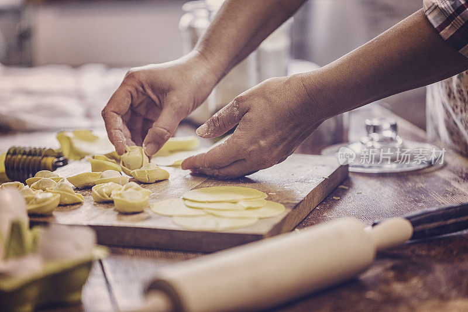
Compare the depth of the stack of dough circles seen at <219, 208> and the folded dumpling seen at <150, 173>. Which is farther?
Checking the stack of dough circles seen at <219, 208> against the folded dumpling seen at <150, 173>, the farther from the camera turns out to be the folded dumpling.
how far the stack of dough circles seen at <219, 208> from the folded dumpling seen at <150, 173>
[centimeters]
In the real scene, the stack of dough circles seen at <219, 208> and the folded dumpling seen at <150, 173> are separated by 14 cm, point to point.
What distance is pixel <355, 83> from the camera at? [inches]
The z-distance from the camera to pixel <355, 83> is 26 in.
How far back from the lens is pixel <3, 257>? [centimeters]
From the viewpoint of this photo, pixel <3, 257> is 49 cm away.
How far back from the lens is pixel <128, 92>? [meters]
Pixel <128, 92> sits 0.81 m from the camera.
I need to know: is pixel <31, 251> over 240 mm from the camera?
Yes
